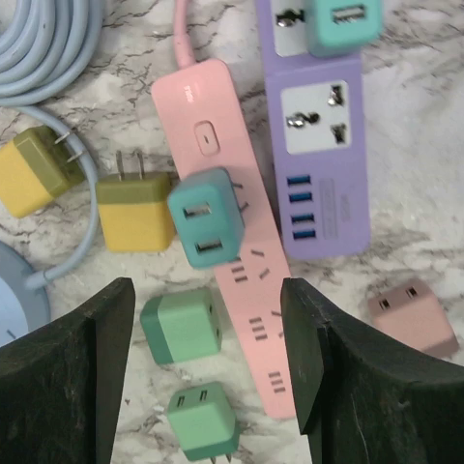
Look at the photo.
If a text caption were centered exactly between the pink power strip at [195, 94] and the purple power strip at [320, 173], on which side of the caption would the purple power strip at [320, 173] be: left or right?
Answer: right
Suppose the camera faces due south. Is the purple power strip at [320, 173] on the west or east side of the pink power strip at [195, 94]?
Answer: west
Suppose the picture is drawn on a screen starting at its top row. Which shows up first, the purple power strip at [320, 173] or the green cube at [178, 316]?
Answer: the purple power strip
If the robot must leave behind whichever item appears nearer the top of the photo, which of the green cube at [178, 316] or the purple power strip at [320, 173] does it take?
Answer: the green cube
